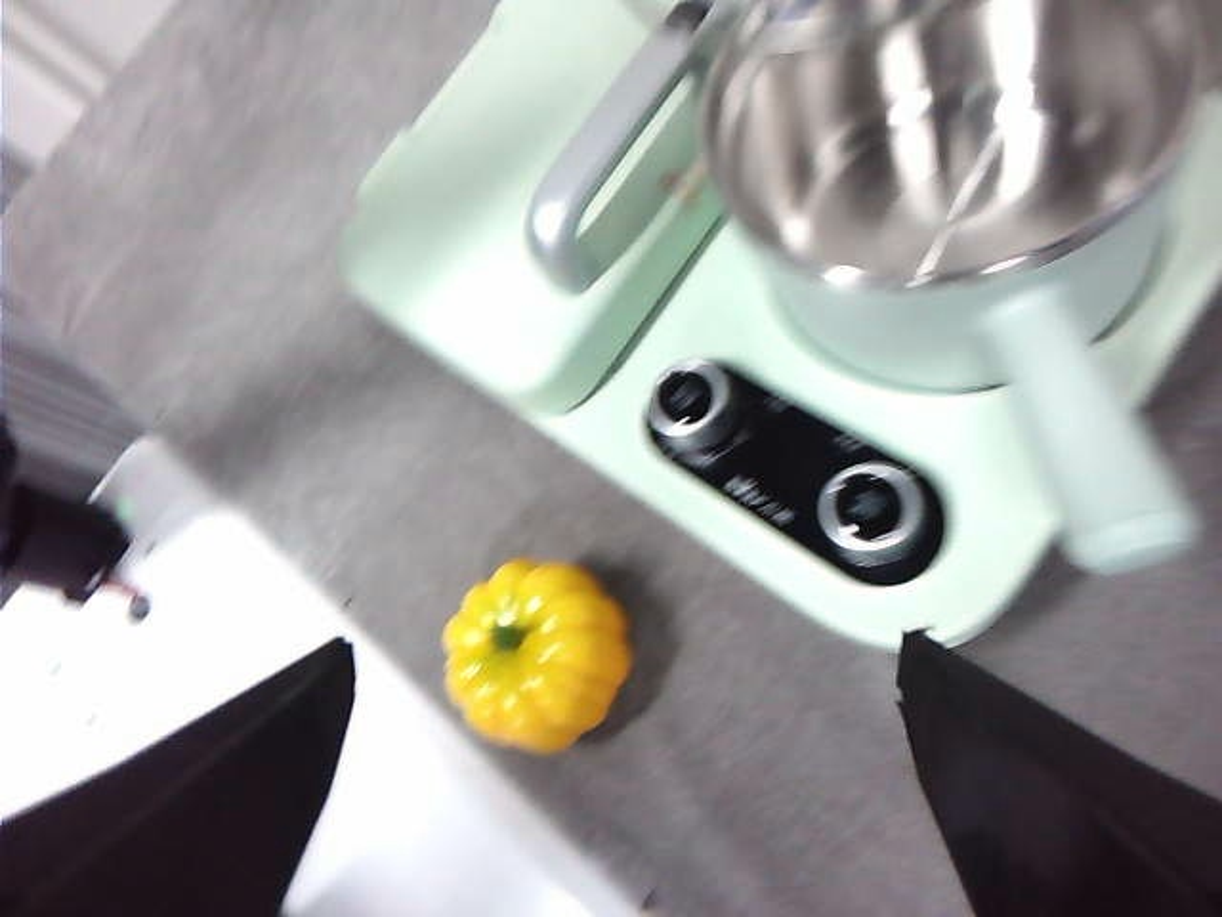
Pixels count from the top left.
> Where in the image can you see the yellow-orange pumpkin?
column 537, row 652
